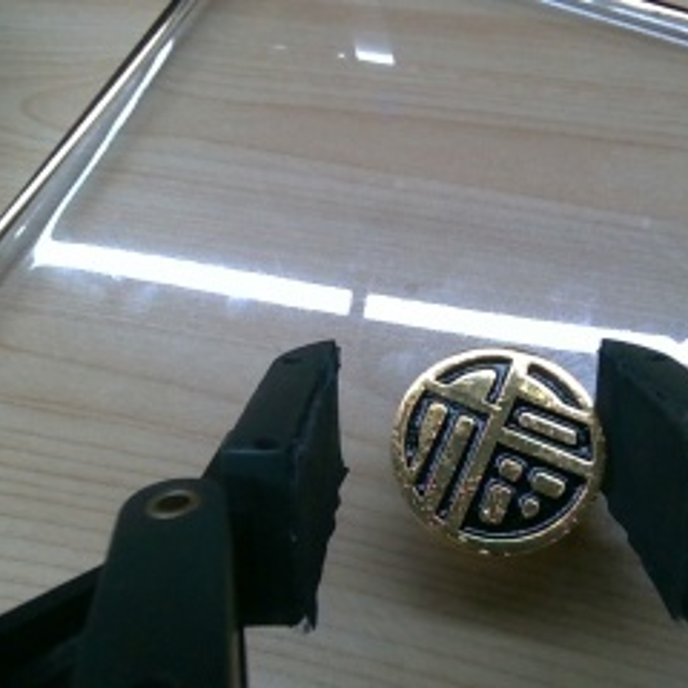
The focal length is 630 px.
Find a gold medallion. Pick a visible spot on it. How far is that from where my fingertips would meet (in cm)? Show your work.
Where the fingertips would meet: pixel (463, 380), depth: about 11.2 cm
Gold medallion: pixel (500, 448), depth: about 9.7 cm
Ahead = object depth - fingertip depth = 9.7 - 11.2 = -1.5 cm
Right of the fingertips: about 0.5 cm
Down from the fingertips: about 1.0 cm
Distance = sqrt(ahead^2 + right^2 + down^2) = sqrt((-1.5)^2 + 0.5^2 + 1.0^2) = 1.9 cm
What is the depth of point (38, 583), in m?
0.121
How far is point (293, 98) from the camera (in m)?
0.161
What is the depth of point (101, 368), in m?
0.137
